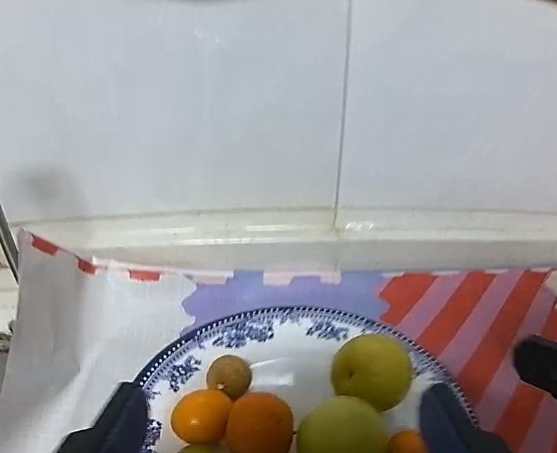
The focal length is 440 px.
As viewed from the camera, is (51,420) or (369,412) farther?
(51,420)

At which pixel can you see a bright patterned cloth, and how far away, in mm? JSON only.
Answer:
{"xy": [488, 317], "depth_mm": 329}

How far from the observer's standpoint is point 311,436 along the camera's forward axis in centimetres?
20.1

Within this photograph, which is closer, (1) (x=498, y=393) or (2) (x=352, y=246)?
(1) (x=498, y=393)

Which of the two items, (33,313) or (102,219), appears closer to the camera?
(33,313)

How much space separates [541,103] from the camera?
0.300 meters

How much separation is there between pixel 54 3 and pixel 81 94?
0.238 ft

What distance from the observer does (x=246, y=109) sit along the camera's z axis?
30.2cm

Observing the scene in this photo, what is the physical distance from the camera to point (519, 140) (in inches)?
12.55

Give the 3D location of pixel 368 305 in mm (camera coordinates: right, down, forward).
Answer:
(72, 62, 339)

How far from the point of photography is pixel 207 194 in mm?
338

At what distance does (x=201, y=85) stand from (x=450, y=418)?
263 mm

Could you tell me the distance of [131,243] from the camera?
34.1 centimetres

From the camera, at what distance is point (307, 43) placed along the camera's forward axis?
0.912 ft

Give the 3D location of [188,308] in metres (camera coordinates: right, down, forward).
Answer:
(-0.069, 0.062, 0.327)

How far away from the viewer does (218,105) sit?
0.981 ft

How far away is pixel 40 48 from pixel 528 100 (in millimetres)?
370

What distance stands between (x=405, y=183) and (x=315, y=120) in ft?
0.296
